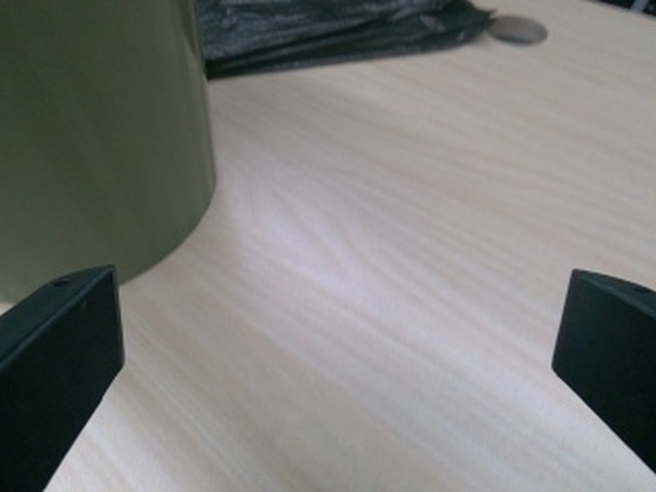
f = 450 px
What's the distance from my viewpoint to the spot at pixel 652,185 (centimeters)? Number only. 27.3
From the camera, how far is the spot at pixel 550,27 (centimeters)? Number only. 38.0
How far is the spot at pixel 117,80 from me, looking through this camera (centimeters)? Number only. 14.9
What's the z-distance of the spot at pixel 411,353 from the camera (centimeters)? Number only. 20.5
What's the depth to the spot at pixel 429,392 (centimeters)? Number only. 19.5
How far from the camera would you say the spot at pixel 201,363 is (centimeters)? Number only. 19.8
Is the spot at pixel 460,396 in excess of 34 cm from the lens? No.
